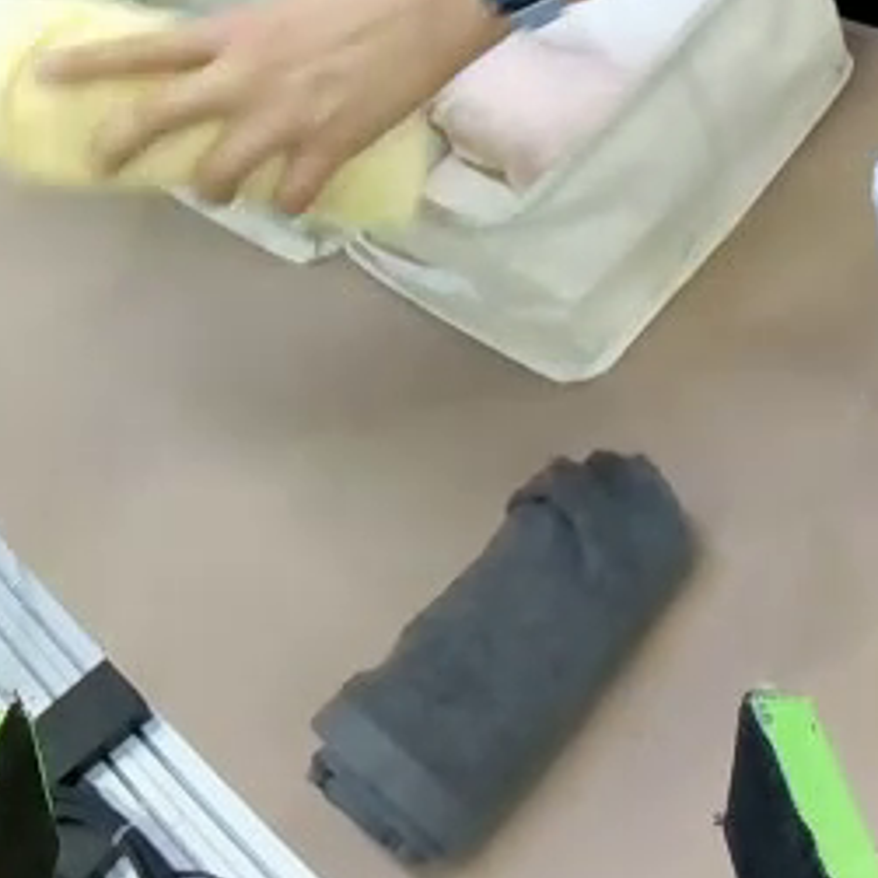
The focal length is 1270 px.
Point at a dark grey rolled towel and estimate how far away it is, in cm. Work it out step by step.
Pixel: (505, 659)
Endpoints: (357, 827), (667, 480)
Size in pixels = √((667 - 357)² + (827 - 480)²) = 465 px
Actual size ≈ 20.9 cm
Distance from the camera = focal length · actual size / size in pixels = 1270 · 20.9 / 465 = 57.1 cm
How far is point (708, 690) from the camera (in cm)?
55.9
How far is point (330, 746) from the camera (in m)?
0.536
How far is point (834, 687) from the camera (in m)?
0.535
